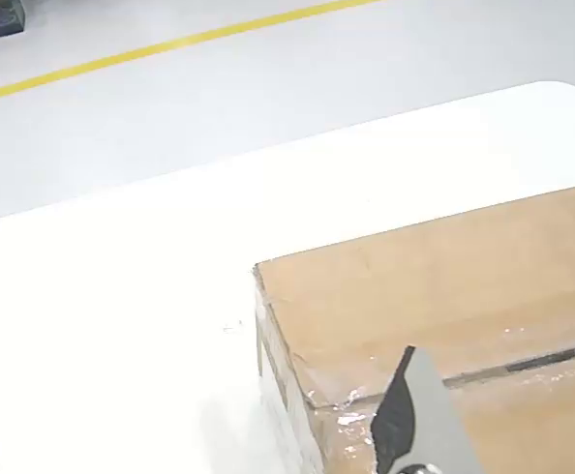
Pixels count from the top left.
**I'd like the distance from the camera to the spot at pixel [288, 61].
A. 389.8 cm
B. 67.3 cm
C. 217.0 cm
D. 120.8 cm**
C.

